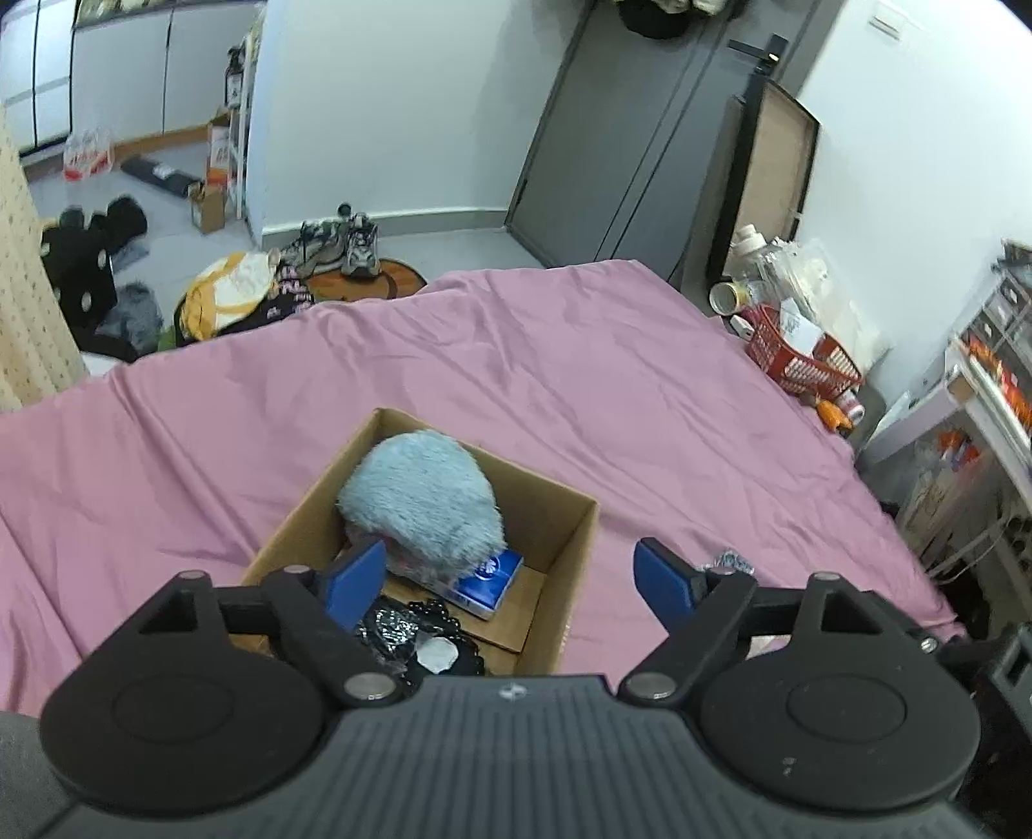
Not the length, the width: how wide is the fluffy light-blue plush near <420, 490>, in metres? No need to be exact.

The width of the fluffy light-blue plush near <420, 490> is 0.09 m.

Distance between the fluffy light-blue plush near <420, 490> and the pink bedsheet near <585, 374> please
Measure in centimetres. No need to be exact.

Between the fluffy light-blue plush near <420, 490> and the pink bedsheet near <585, 374>, the distance is 29 cm.

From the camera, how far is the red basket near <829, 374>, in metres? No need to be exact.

From the lens, the red basket near <829, 374> is about 0.62 m away.

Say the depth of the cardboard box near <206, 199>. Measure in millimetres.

In camera coordinates, the cardboard box near <206, 199> has a depth of 1071 mm.

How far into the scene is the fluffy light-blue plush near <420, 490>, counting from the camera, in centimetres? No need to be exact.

The camera is separated from the fluffy light-blue plush near <420, 490> by 25 cm.

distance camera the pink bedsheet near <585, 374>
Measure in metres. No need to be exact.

Along the camera's viewing axis, the pink bedsheet near <585, 374> is 0.49 m out.

